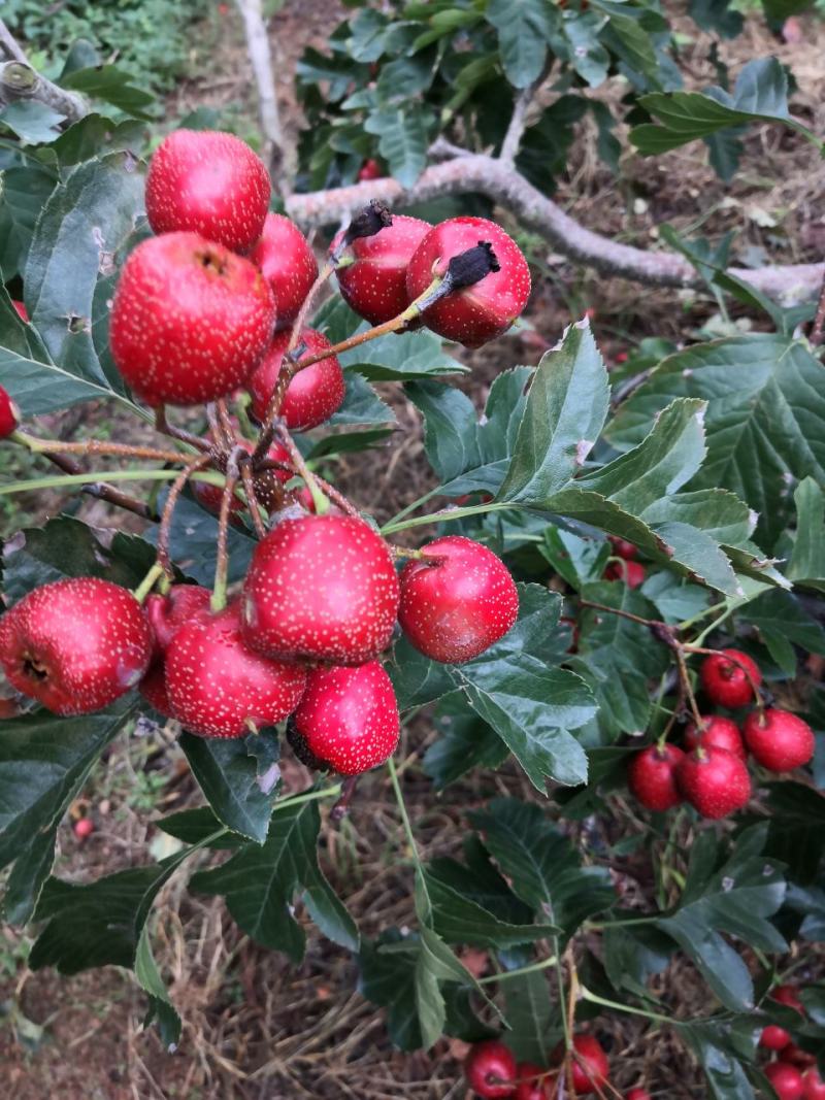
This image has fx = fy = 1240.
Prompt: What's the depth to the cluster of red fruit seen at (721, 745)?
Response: 31.8 cm

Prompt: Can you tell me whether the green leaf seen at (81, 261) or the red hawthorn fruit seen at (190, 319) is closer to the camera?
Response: The red hawthorn fruit

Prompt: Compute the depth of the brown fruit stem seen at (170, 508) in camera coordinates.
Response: 20.2 cm

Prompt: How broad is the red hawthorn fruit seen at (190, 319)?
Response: 2.4 cm

